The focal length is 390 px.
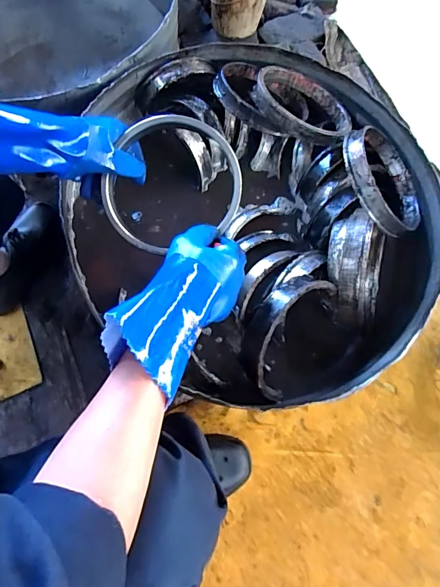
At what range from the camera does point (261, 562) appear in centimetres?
82.6

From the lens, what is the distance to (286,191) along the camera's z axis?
0.68 m

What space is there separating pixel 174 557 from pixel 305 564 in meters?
0.60

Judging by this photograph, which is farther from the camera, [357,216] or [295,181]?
[295,181]

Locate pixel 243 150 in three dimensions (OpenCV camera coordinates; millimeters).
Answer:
(42, -264, 676)

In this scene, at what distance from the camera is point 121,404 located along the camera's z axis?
341 millimetres

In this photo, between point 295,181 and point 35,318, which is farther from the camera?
point 35,318

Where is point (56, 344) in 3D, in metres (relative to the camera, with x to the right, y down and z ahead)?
(-0.356, 0.098, 0.859)

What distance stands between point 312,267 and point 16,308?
0.64m

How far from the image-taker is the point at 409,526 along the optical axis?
34.24 inches

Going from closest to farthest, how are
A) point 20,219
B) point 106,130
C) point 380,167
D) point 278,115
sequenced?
1. point 106,130
2. point 278,115
3. point 380,167
4. point 20,219

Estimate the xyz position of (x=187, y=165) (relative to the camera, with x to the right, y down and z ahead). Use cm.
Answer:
(-5.9, -23.6, 66.9)

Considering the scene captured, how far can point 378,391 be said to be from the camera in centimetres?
92.6

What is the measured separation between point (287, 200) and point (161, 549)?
51.1cm

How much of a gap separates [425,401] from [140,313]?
788 mm

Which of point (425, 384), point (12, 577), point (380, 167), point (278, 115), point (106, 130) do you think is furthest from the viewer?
point (425, 384)

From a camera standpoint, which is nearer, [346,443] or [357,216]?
[357,216]

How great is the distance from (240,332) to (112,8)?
89.0 cm

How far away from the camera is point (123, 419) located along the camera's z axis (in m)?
0.33

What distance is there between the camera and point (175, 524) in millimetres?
343

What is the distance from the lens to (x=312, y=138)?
1.996 feet

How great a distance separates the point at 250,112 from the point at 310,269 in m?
0.27

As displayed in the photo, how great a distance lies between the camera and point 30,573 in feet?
0.84
